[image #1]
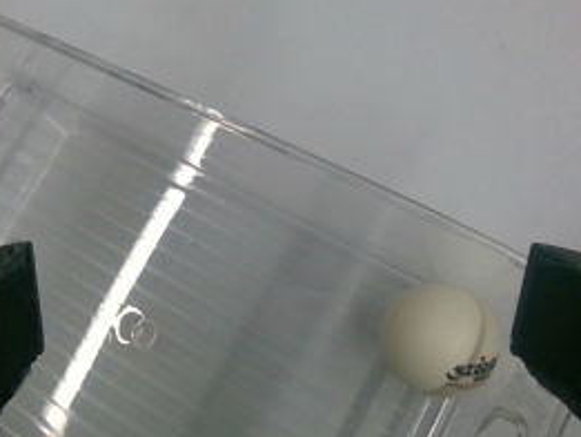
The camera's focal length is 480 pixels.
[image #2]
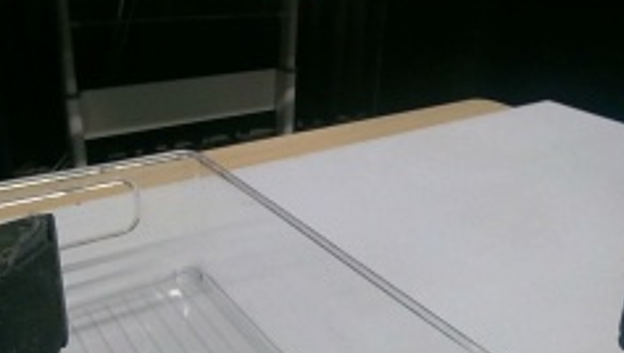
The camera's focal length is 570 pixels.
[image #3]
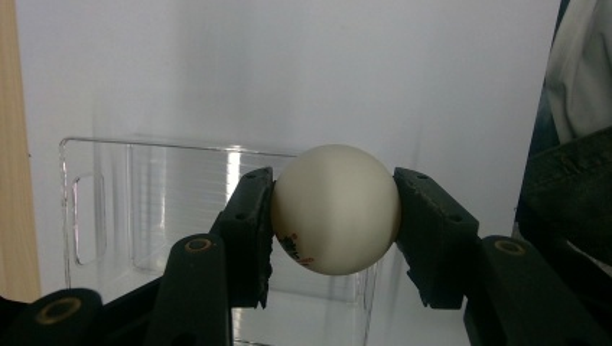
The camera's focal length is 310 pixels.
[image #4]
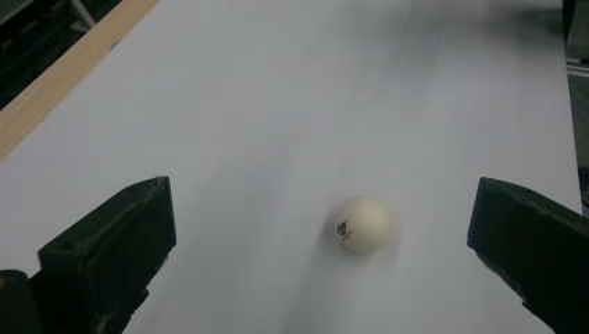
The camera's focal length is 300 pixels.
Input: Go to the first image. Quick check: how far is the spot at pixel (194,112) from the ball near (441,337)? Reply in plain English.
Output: They're about 149 mm apart.
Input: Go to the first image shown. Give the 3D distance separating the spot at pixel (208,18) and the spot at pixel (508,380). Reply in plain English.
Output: My estimate is 214 mm.
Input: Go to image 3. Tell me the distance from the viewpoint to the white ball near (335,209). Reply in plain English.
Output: Depth: 74 mm.
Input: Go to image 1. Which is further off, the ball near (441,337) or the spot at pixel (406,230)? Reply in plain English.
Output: It would be the spot at pixel (406,230).
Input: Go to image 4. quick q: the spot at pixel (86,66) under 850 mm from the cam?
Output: Yes
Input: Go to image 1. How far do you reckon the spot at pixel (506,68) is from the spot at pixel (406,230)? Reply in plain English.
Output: ~88 mm
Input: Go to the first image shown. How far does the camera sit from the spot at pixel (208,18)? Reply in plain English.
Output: It's roughly 243 mm from the lens.
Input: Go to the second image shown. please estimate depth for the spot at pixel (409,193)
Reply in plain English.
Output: Looks like 483 mm.
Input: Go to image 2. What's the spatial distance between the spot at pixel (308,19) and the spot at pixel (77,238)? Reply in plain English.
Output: About 2176 mm apart.
